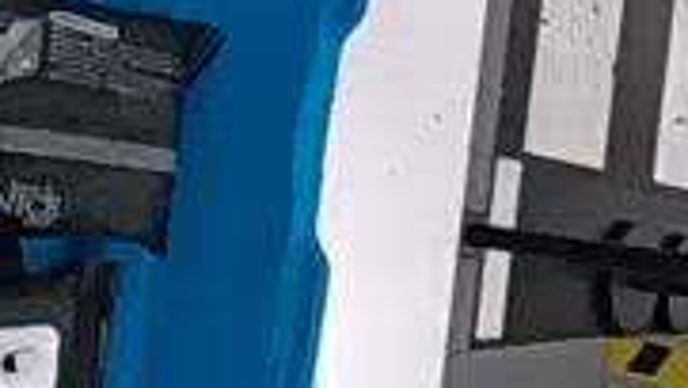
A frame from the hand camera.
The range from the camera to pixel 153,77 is 0.29 m.
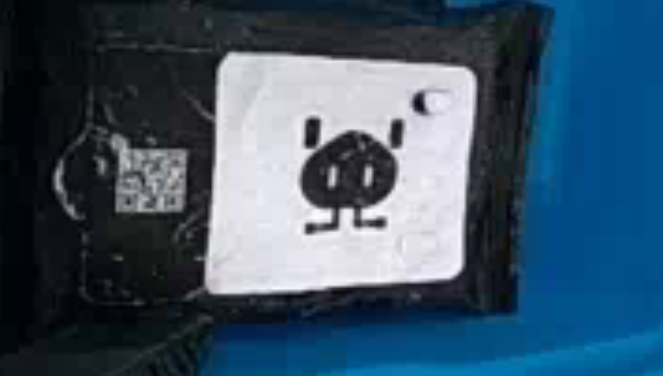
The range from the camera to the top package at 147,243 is 0.19 m.
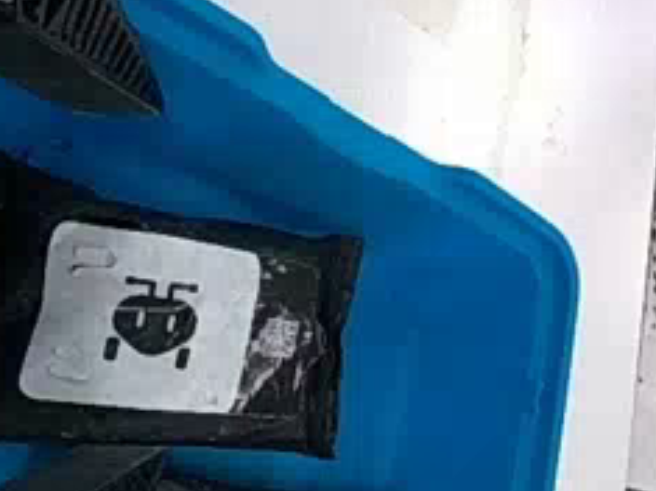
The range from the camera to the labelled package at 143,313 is 0.19 m.
